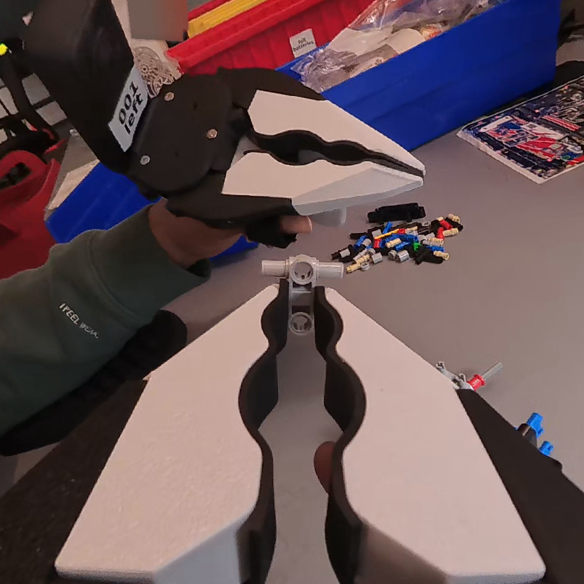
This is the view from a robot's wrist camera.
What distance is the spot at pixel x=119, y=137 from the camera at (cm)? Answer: 27.4 cm from the camera.
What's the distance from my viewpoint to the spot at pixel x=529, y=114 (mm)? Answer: Close to 539 mm.
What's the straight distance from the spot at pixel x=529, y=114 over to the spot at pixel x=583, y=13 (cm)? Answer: About 282.1 cm apart.
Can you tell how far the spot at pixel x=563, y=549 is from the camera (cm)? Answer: 6.2 cm from the camera.
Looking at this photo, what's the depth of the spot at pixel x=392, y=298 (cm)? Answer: Approximately 38.2 cm.
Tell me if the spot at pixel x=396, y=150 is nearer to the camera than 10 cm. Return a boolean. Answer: false
